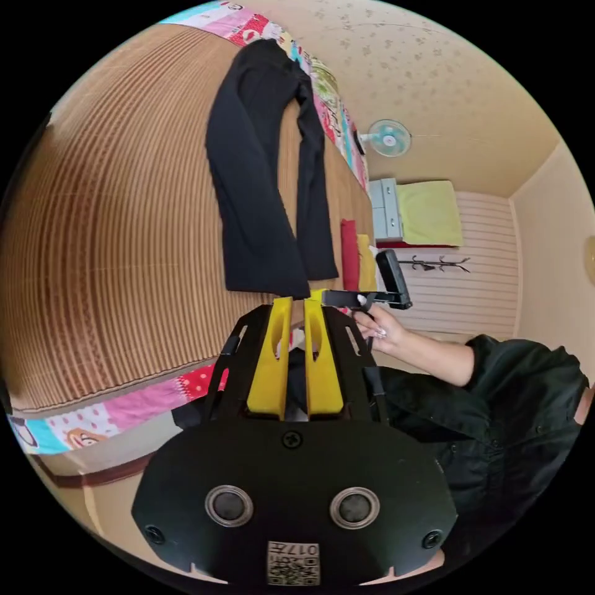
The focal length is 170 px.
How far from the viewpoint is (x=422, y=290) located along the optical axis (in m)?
2.69

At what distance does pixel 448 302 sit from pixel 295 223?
10.921 feet

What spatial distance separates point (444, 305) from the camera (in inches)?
99.25

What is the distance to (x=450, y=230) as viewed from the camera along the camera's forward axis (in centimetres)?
205.2

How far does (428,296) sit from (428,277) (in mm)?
336

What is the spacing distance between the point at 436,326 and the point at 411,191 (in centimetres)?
245.4

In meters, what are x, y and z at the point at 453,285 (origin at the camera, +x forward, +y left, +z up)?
(2.371, -2.722, 0.312)

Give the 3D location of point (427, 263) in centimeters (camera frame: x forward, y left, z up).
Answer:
(247.0, -217.8, 68.1)

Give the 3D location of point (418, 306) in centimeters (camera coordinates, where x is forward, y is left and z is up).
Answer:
(278.1, -217.3, -6.3)

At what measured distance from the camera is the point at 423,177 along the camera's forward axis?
2010 millimetres

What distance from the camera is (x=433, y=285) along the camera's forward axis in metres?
2.56

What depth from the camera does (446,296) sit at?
2.48 metres

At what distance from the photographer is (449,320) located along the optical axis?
252.2cm

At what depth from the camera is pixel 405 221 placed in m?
2.41

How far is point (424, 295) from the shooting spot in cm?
268.3
